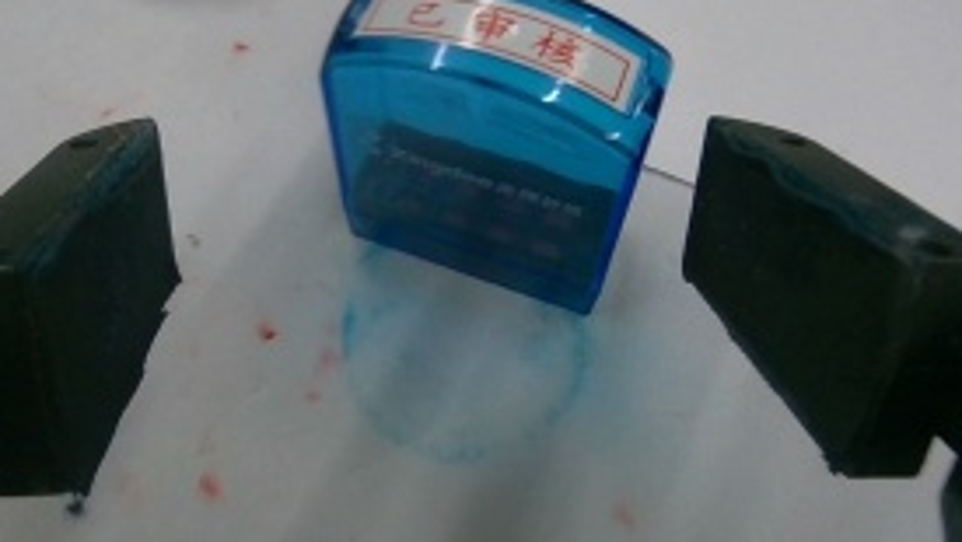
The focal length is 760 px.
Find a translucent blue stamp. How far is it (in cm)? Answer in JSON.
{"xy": [491, 85], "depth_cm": 10.0}
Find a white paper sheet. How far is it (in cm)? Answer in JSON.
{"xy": [872, 15], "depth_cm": 17.2}
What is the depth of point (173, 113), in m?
0.172
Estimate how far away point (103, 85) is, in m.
0.177
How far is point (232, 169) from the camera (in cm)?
16.4
